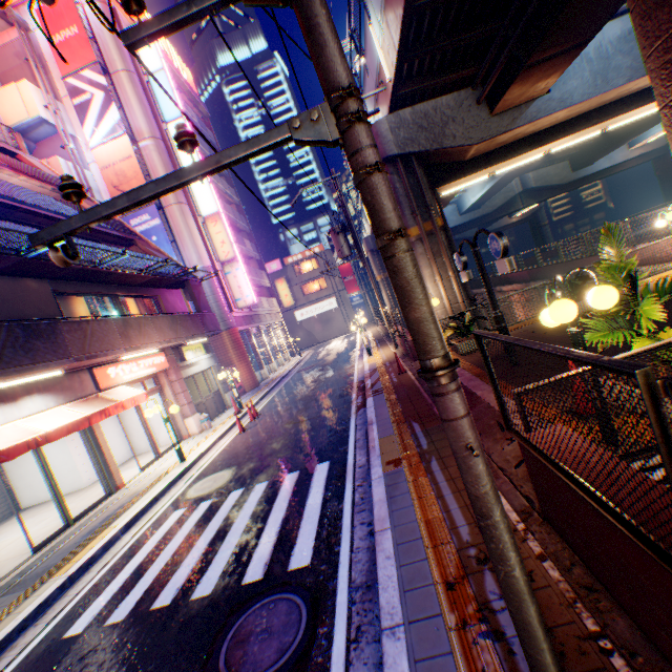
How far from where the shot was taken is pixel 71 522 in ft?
30.4

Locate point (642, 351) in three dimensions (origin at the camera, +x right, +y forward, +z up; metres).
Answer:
(3.39, 3.72, -0.17)

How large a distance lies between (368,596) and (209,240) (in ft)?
81.2

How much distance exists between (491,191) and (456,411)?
3053 cm

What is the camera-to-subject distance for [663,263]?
1356cm

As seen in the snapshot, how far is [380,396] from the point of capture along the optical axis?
1068 centimetres

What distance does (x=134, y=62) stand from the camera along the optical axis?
74.0ft

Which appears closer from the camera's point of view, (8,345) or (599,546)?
(599,546)

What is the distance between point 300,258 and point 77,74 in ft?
94.6

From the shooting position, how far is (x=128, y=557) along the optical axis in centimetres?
685

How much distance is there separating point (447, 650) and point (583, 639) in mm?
1028

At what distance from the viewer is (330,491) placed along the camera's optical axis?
646cm

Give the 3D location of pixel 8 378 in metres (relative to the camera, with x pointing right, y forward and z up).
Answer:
(-7.56, 7.77, -0.98)

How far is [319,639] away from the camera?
356 cm

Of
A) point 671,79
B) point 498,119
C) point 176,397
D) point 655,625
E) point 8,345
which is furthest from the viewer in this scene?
point 176,397

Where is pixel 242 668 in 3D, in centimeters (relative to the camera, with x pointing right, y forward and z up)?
(-100, 356, -352)

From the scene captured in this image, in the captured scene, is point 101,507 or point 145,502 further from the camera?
point 101,507

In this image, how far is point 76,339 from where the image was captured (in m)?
9.54

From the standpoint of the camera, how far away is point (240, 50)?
7181cm

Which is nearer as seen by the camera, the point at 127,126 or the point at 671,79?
the point at 671,79

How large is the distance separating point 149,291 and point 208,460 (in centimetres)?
914

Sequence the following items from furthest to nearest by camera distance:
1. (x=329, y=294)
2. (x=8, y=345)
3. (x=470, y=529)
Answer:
1. (x=329, y=294)
2. (x=8, y=345)
3. (x=470, y=529)

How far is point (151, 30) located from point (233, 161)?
0.97 metres
